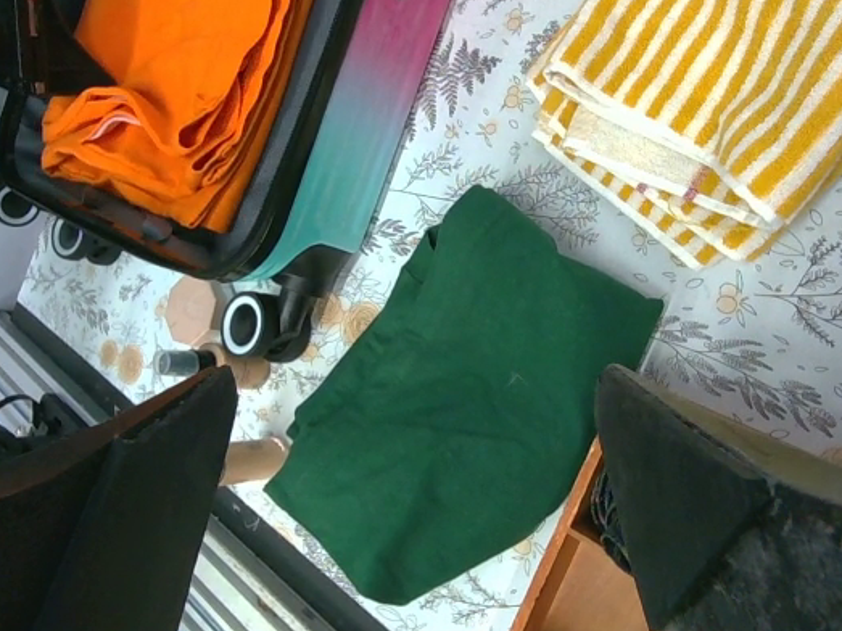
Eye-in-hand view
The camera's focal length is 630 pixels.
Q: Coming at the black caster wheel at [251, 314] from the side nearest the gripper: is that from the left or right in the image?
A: right
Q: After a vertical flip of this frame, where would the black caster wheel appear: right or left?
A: left
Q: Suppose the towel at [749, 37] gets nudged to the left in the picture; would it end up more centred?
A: yes
